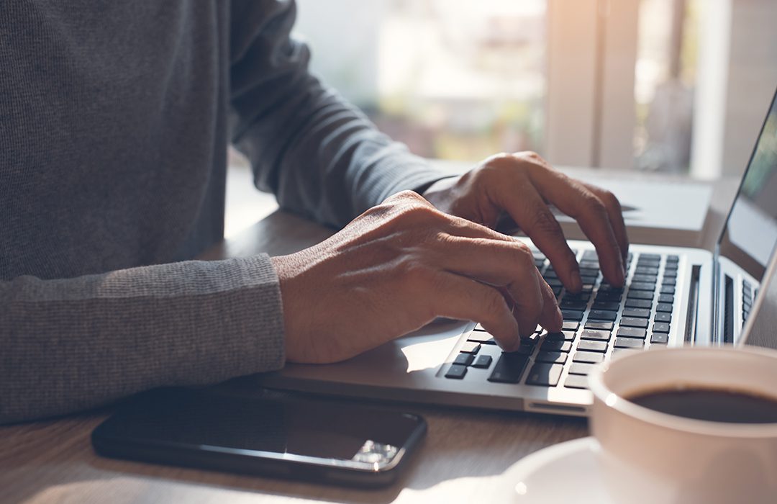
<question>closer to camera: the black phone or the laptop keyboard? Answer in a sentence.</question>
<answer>It looks like the black phone is nearer.</answer>
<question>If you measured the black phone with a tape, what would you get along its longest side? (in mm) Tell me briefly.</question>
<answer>141 mm end to end.</answer>
